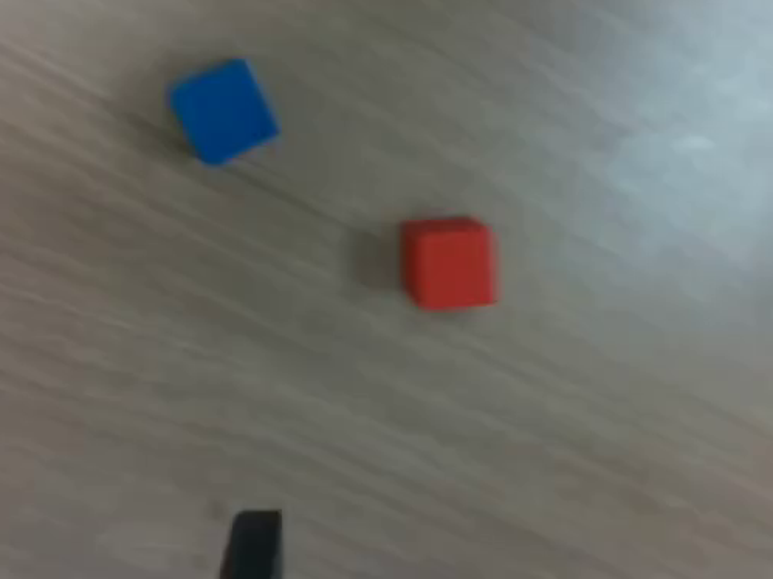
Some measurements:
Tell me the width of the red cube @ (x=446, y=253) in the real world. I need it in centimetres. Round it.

3

